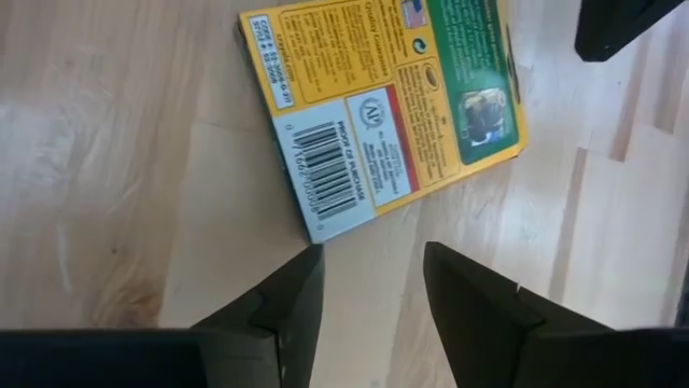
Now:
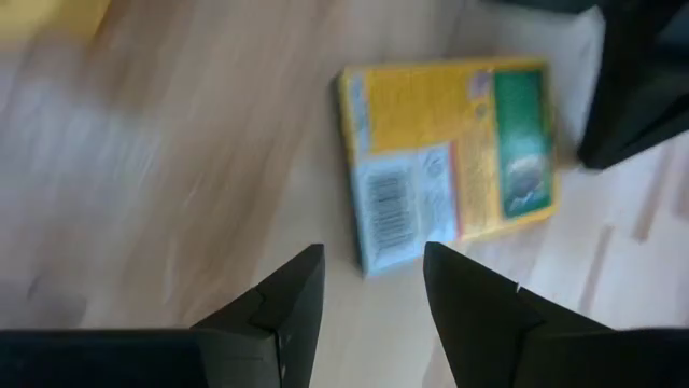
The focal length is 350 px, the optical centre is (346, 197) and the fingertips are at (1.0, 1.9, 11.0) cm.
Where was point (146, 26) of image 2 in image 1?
out of view
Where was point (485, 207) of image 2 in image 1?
[439, 155]
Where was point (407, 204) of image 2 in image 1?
[346, 162]
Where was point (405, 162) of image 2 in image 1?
[335, 113]
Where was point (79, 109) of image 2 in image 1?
out of view
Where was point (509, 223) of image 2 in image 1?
[471, 169]
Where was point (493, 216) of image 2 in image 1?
[451, 163]
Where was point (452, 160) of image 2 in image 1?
[392, 105]
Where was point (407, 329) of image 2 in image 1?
[367, 294]
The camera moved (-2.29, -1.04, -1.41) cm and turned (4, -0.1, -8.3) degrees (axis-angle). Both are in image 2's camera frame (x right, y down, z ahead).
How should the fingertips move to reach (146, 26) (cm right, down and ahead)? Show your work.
In image 1: out of view, so can't triangulate
Estimated depth ≈ 9.8 cm
Right of the camera ≈ -5.7 cm
Down from the camera ≈ -4.9 cm
Offset = (right, down, depth) - fingertips = (-5.7, -4.9, 9.8) - (1.0, 1.9, 11.0) = (-6.7, -6.8, -1.2) cm
Would the fingertips close on that exact spot? no
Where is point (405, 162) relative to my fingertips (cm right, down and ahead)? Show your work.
In image 1: (335, 113)
Lens distortion: small
Without the rotation = (335, 113) rotated by (-4, 0.1, 8.3) degrees = (346, 138)
Parallax in x = 346 - 405 = -59 px
Pixels from centre = 346 - 346 = 0 px
Depth = (focal length × move right - pixels from centre × move ahead) / parallax = (350 × (-2.29) - 0 × (-1.41)) / (-59) = (-801.5 - 0) / (-59) = -801.5 / (-59) = 13.6 cm
Right of the camera = (x - centre x) × depth / focal length = (405 - 346) × 13.6 / 350 = 2.3 cm
Down from the camera = (y - centre y) × depth / focal length = (162 - 197) × 13.6 / 350 = -1.4 cm
Offset = (right, down, depth) - fingertips = (2.3, -1.4, 13.6) - (1.0, 1.9, 11.0) = (1.3, -3.3, 2.6) cm
Would the fingertips close on that exact spot? no
